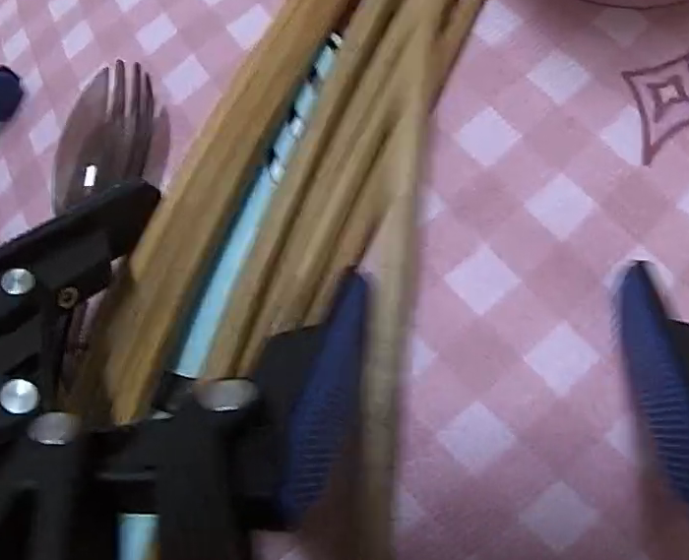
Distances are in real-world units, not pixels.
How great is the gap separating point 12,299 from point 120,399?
0.036 metres

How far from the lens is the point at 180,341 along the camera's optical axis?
13.9 cm

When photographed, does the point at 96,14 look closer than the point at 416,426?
No

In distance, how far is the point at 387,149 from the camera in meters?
0.138

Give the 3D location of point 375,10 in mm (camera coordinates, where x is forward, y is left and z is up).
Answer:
(144, -6, 68)

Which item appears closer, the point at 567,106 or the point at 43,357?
the point at 43,357

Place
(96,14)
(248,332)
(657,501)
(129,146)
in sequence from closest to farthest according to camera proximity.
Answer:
(657,501) < (248,332) < (129,146) < (96,14)

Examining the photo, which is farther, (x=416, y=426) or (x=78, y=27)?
(x=78, y=27)

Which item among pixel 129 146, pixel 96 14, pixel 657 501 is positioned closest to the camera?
pixel 657 501

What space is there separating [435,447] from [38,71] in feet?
0.563

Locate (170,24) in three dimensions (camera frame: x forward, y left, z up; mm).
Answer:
(172, 57, 75)

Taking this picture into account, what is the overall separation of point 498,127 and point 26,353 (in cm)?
11.6

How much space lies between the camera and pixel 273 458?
82 mm

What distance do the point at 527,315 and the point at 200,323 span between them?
0.238 feet

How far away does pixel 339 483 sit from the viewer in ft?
0.420

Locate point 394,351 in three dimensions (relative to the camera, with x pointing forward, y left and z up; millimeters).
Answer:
(131, -10, -16)

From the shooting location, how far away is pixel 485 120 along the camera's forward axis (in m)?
0.138

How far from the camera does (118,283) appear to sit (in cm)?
14.3

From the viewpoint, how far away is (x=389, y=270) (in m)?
0.134

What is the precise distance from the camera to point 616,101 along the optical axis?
0.425 ft

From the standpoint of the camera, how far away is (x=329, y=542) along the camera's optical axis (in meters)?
0.125

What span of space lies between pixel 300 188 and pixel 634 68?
0.283 ft

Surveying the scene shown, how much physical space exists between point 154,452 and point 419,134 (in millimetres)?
93
